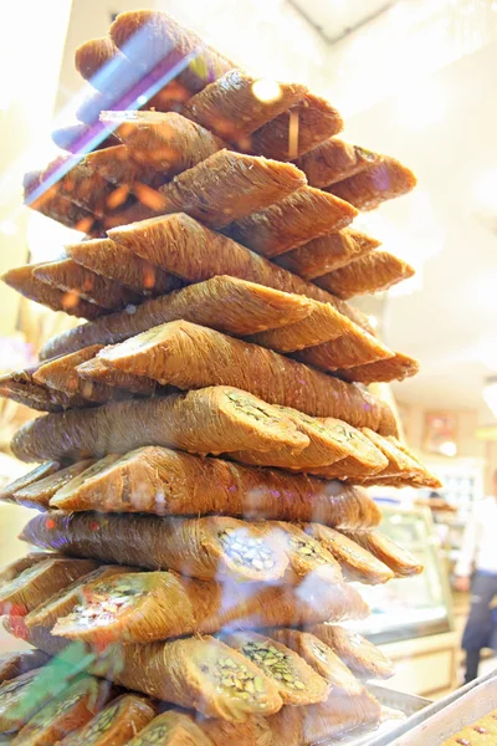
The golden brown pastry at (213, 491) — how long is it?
Approximately 0.146 metres.

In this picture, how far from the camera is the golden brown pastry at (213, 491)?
0.433 metres or so.

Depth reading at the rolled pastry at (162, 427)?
It's 0.435 metres away.

